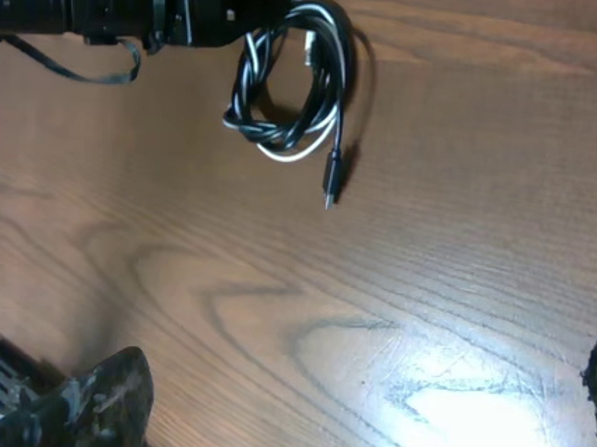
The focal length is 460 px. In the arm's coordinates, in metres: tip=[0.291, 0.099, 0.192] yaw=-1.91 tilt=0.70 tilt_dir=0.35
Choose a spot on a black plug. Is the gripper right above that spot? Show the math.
Black plug: at (332, 169)
Spot straight below the gripper: (517, 307)
Error right in the picture ≈ -0.125 m
Error up in the picture ≈ 0.094 m
Picture right, in the arm's axes = (cos(yaw), sin(yaw)) = (cos(-1.91), sin(-1.91)) = (-0.333, -0.943)
Picture up, in the arm's axes = (-sin(yaw), cos(yaw)) = (0.943, -0.333)
Move = error right × picture right + error up × picture up = -0.125 × (-0.333, -0.943) + 0.094 × (0.943, -0.333) = (0.130, 0.087) m
New position = tip + move = (0.291, 0.099) + (0.130, 0.087) = (0.421, 0.186) m
Length of the move = √(0.130² + 0.087²) = 0.156 m
Lined up (within 0.02 m)? 0.156 ≥ 0.02, so no
